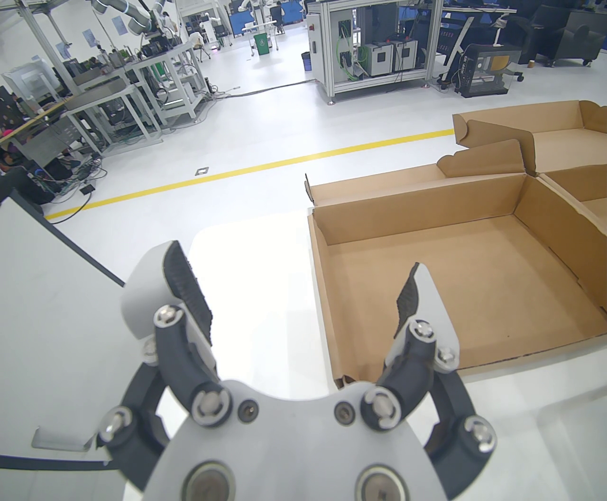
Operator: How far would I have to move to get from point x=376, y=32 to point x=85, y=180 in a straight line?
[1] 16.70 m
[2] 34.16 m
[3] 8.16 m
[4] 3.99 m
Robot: 4
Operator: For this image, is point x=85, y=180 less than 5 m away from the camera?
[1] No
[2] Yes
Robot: 2
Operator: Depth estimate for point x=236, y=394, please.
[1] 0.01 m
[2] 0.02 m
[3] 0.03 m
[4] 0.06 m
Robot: 4
